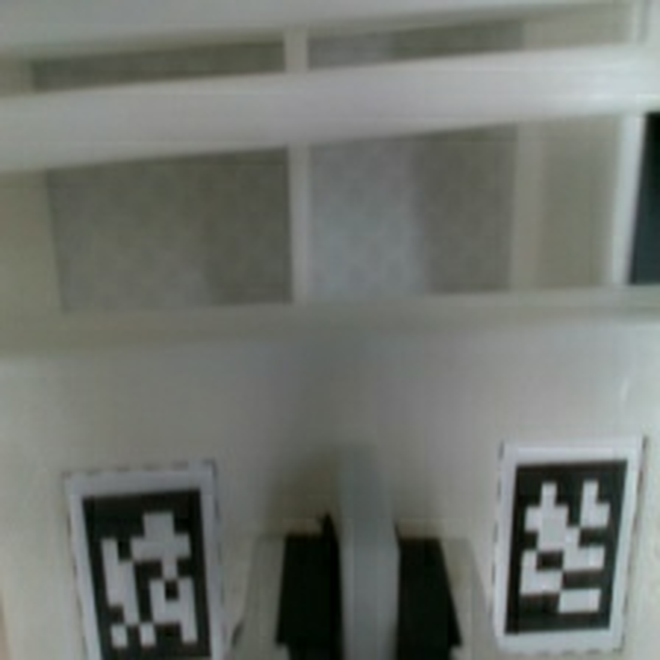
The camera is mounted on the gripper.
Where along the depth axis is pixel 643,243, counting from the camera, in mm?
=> About 135 millimeters
